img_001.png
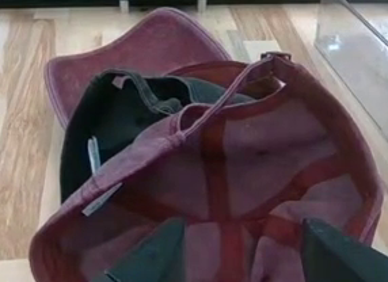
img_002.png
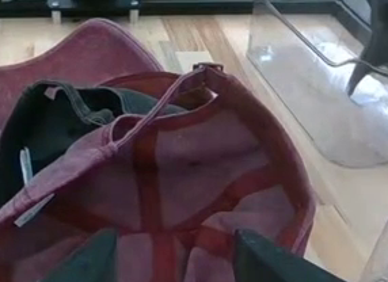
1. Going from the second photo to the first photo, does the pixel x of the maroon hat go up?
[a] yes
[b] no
[a] yes
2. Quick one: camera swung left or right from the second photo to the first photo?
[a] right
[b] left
[b] left
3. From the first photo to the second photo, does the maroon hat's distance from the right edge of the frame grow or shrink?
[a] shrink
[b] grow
[b] grow
